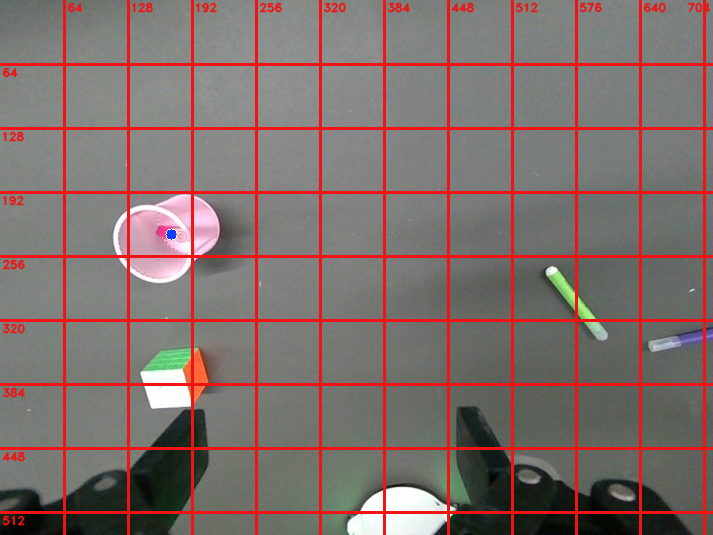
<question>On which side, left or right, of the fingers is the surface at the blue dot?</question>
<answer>left</answer>
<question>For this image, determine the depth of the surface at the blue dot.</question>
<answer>48.4 centimeters</answer>
